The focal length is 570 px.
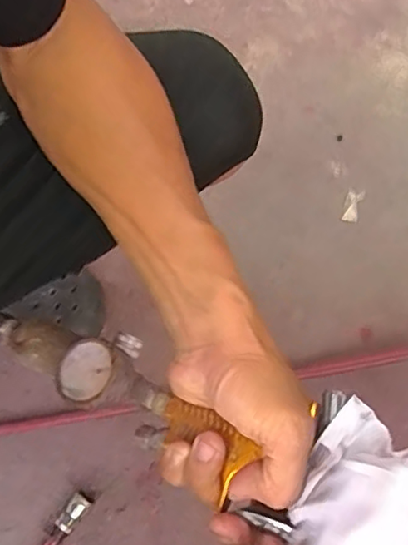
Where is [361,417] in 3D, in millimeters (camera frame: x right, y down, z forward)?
(87, 80, 311)

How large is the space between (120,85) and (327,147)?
1.439 ft

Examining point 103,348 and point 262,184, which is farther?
point 262,184

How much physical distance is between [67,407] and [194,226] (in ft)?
1.29

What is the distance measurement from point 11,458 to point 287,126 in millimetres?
520

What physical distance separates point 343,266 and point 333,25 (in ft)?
1.20

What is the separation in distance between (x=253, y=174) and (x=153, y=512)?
41.3 cm

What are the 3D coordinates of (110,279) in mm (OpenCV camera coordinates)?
(-115, 8, 724)

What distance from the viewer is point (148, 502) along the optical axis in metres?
0.62

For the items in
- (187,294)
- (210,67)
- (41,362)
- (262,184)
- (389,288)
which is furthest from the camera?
(262,184)

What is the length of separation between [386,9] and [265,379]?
0.68 m

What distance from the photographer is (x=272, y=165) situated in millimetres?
737

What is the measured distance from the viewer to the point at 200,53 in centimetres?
44.0

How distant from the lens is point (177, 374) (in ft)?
1.13

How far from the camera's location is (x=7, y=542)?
633 mm

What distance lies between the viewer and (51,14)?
33.9 cm

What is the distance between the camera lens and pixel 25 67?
13.94 inches

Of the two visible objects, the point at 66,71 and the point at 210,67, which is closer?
the point at 66,71

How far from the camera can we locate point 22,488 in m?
0.65

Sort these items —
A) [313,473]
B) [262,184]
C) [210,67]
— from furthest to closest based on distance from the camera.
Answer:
[262,184] > [210,67] > [313,473]

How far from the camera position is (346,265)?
0.67m

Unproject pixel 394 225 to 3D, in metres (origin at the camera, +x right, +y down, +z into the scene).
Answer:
(0.236, -0.059, 0.683)

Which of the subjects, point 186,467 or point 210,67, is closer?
point 186,467
